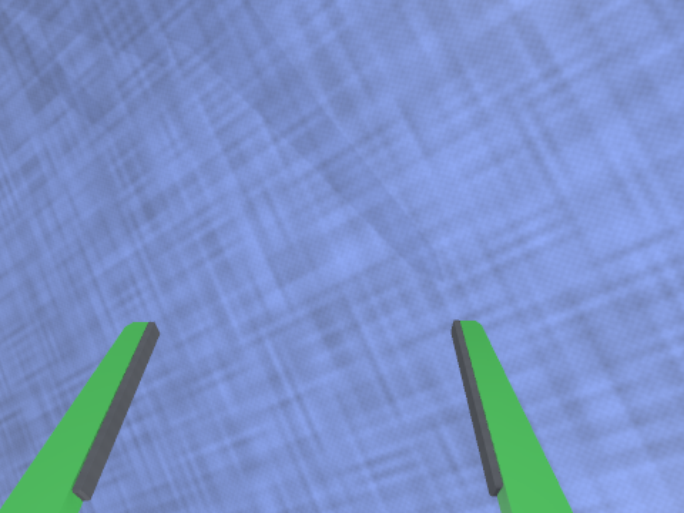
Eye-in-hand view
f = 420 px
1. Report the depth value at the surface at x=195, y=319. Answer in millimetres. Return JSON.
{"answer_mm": 139}
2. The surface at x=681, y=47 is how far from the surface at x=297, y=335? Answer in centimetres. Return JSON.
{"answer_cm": 11.8}
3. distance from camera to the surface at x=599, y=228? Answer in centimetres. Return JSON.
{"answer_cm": 9.7}
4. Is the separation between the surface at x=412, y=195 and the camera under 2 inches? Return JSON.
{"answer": false}
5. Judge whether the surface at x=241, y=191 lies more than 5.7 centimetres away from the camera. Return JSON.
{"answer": true}
